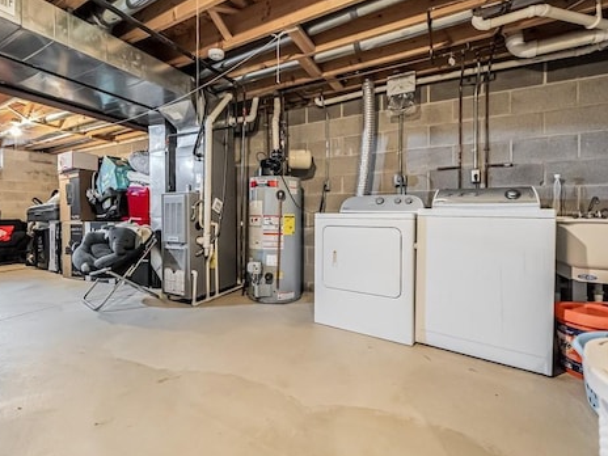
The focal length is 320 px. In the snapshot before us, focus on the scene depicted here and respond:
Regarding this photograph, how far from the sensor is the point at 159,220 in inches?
140

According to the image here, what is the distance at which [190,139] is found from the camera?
339cm

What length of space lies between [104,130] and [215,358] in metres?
4.76

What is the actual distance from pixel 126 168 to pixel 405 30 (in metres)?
4.08

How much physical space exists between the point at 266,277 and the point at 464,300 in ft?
5.82

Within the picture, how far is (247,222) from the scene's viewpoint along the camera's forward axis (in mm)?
3807

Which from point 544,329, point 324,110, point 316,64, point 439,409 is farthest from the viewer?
point 324,110

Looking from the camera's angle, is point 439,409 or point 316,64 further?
point 316,64

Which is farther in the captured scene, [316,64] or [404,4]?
[316,64]

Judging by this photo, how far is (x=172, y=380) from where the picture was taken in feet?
5.58

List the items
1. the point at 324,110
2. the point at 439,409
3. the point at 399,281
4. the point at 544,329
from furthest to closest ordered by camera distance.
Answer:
the point at 324,110
the point at 399,281
the point at 544,329
the point at 439,409

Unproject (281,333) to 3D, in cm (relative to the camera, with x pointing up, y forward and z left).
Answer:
(-80, 245, 20)

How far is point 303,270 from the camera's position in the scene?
148 inches

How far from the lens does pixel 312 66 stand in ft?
9.24

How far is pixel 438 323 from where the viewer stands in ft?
7.55

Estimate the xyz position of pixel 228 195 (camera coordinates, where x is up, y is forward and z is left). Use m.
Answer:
(0.38, 3.61, 0.91)

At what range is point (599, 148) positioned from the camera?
2.59 metres

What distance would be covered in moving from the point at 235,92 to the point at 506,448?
11.5 ft

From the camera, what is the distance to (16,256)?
202 inches

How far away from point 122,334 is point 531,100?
3.76m

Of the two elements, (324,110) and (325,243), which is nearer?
(325,243)

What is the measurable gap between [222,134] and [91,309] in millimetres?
2252

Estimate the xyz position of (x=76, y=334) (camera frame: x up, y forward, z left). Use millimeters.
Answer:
(-802, 2254, 1727)
